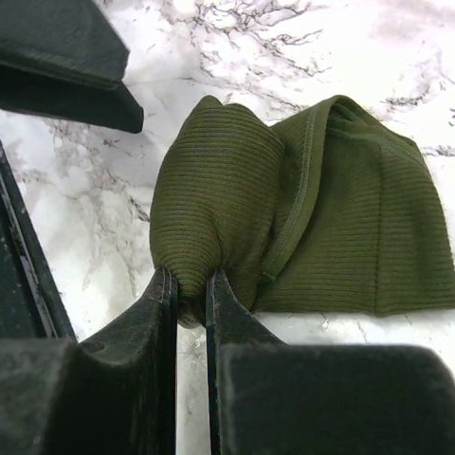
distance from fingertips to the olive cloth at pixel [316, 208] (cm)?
6.0 cm
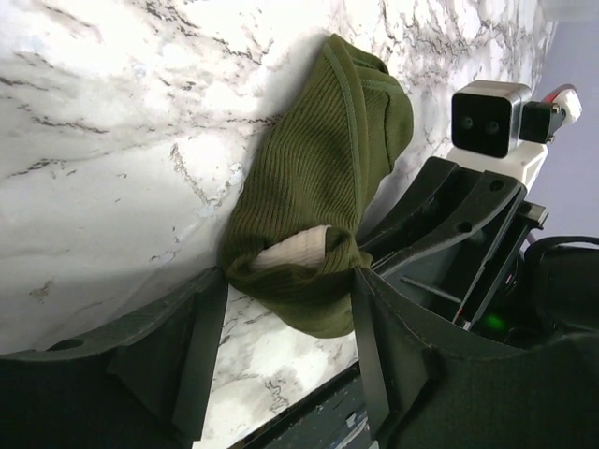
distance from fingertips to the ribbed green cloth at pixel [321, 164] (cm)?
5.1 cm
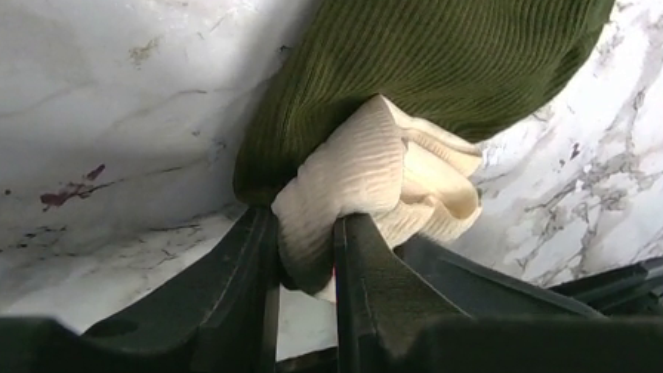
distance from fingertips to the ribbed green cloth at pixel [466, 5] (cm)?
6.7 cm
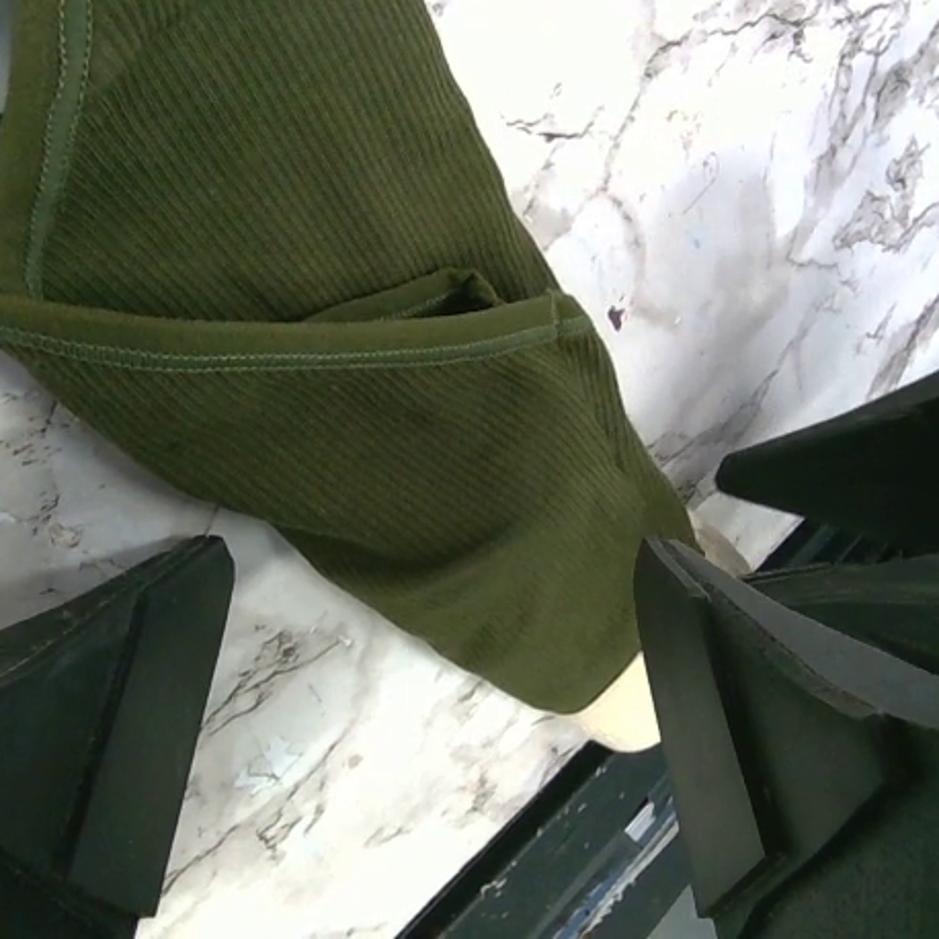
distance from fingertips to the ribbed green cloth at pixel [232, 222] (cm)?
6.7 cm
